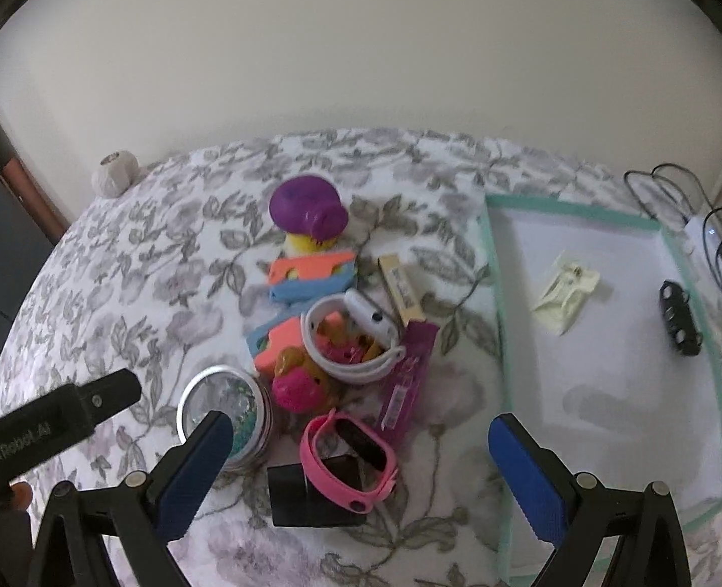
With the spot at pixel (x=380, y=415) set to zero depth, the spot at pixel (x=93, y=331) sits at ten centimetres.
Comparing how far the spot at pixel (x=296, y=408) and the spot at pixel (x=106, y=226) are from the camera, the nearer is the spot at pixel (x=296, y=408).
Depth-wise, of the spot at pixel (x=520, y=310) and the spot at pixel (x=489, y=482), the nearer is the spot at pixel (x=489, y=482).
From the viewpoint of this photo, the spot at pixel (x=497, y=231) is twenty-six centimetres away.
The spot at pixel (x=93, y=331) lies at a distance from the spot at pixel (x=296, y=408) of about thirty-one centimetres.
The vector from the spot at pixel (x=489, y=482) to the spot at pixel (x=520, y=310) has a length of thirteen centimetres.
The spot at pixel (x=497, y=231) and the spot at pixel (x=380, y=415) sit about nineteen centimetres from each other.
